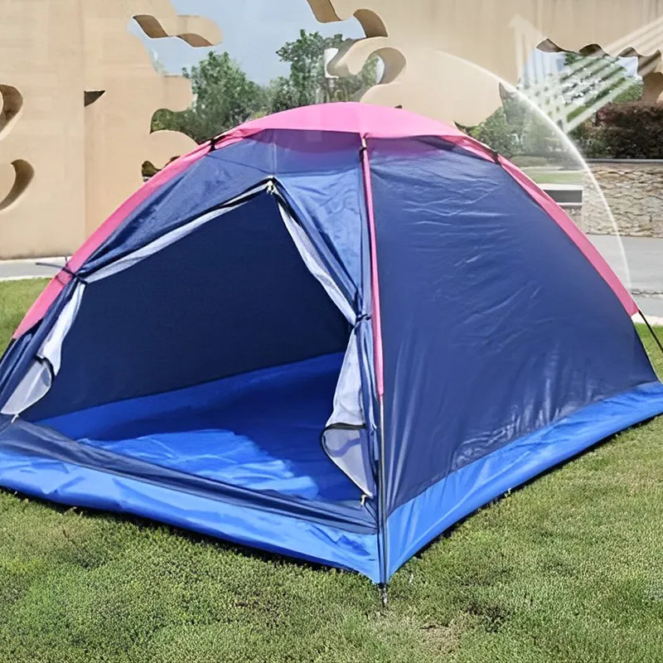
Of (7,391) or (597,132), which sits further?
(597,132)

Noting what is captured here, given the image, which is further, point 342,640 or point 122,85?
point 122,85

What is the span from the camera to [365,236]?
3369 mm

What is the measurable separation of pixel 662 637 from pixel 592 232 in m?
12.2

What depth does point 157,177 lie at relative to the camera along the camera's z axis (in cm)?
389

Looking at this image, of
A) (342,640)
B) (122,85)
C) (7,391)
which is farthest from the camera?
(122,85)

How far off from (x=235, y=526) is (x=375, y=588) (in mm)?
545

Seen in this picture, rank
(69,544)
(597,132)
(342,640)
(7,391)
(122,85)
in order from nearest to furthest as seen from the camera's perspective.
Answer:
(342,640) → (69,544) → (7,391) → (122,85) → (597,132)

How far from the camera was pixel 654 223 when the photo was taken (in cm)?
1367

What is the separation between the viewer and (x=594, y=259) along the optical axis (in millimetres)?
4488

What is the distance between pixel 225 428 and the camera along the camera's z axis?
4.36m

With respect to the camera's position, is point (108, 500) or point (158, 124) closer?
point (108, 500)

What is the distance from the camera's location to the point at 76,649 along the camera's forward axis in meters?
2.55

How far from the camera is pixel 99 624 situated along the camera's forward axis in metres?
2.67

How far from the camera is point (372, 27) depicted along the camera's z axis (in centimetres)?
1200

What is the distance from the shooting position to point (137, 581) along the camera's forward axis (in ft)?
9.55

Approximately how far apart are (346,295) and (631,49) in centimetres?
1210

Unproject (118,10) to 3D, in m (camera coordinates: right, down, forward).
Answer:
(-2.32, -3.50, 10.54)

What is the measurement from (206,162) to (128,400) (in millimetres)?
1291

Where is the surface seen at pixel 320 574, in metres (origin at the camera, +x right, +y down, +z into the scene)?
(-0.03, 0.74, 2.94)

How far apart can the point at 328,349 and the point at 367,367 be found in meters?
2.27

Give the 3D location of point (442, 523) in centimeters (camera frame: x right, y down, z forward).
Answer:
(37, 64, 322)

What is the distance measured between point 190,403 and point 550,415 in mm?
1727
